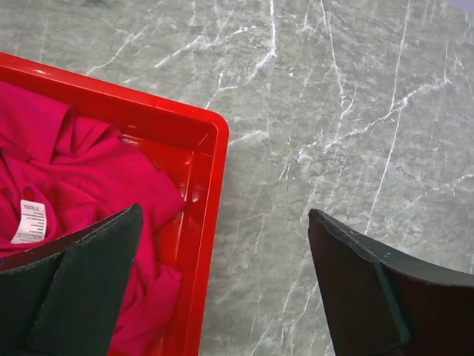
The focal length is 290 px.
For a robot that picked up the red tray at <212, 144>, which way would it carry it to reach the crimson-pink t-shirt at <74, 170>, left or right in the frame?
left
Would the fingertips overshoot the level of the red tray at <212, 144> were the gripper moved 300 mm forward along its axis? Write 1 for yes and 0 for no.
1
